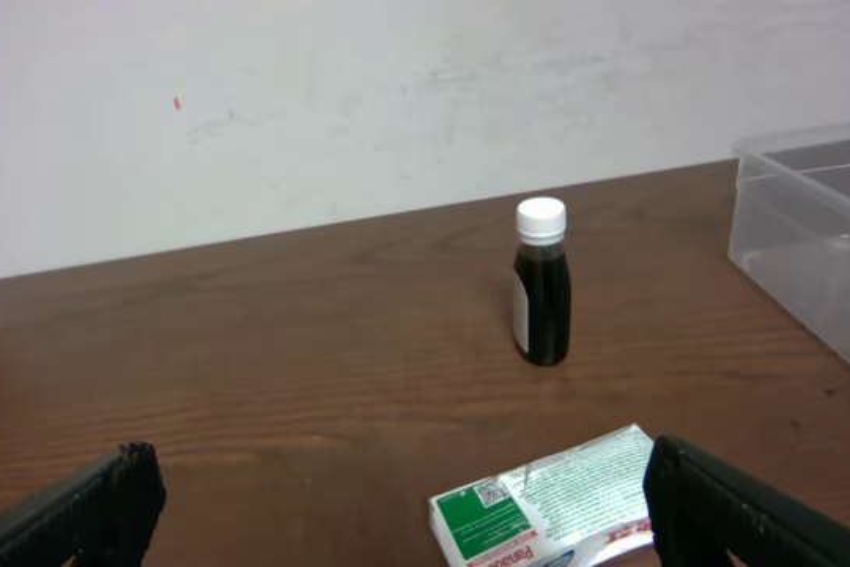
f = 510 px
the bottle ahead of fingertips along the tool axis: 8.8 in.
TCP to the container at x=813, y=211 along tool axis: 9.6 in.
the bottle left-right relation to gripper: Right.
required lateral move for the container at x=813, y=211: Right.
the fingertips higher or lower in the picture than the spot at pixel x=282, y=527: Higher.
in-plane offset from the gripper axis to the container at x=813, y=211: Right 10.8 in and down 1.1 in.
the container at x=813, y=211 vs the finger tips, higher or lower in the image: Higher.
